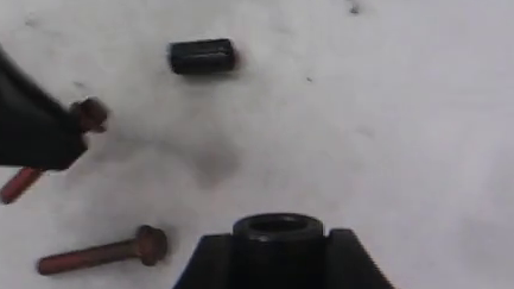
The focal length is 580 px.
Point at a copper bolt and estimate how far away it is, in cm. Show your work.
Pixel: (147, 246)
Edges: (62, 253), (168, 243)
Span in the image = √((168 - 62)² + (253 - 243)²) = 106 px
Physical span ≈ 5.4 cm
Depth = focal length · physical span / span in the image = 580 · 5.4 / 106 = 29.5 cm
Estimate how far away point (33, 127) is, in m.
0.250
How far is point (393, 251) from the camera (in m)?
0.262
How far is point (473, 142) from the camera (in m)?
0.266
